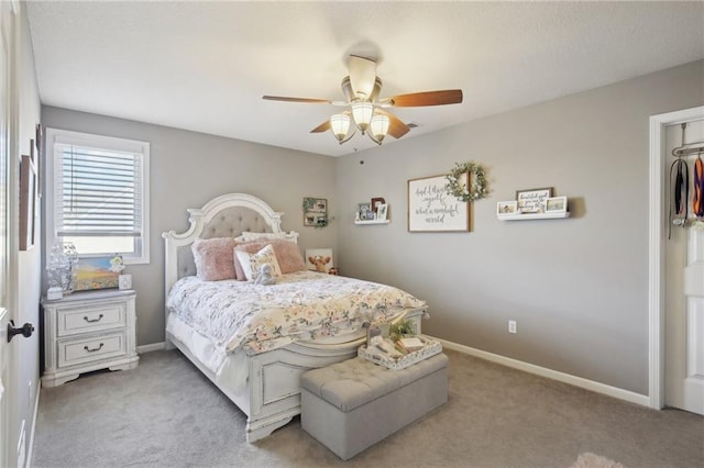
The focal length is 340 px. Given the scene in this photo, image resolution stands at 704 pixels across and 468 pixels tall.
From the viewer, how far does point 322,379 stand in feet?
7.07

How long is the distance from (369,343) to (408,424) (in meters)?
0.58

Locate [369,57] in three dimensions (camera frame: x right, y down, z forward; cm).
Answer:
(11, -118, 228)

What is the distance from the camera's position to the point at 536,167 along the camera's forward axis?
10.3ft

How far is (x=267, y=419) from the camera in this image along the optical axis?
218 centimetres

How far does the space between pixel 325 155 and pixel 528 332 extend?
356 centimetres

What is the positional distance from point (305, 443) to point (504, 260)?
2428 millimetres

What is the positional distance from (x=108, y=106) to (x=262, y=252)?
6.36 feet

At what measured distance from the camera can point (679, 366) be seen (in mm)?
2496

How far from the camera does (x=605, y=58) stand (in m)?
2.34

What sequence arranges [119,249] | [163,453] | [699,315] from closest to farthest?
[163,453] → [699,315] → [119,249]

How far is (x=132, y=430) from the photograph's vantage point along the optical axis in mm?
2229

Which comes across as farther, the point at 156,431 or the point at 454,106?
the point at 454,106

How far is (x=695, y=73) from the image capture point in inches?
93.3

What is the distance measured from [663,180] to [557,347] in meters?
1.56

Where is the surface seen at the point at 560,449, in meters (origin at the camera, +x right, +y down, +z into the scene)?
(1.24, 1.29, 2.04)

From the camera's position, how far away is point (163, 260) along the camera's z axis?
3736 millimetres

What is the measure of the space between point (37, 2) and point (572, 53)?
3.12 metres

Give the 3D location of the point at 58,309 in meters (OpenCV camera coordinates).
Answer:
(-2.43, 0.62, 2.84)

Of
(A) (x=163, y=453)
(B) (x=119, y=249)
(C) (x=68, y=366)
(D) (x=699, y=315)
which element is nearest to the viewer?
(A) (x=163, y=453)

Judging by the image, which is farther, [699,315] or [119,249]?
[119,249]

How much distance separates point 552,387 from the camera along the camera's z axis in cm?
286

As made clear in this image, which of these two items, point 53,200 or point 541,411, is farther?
point 53,200
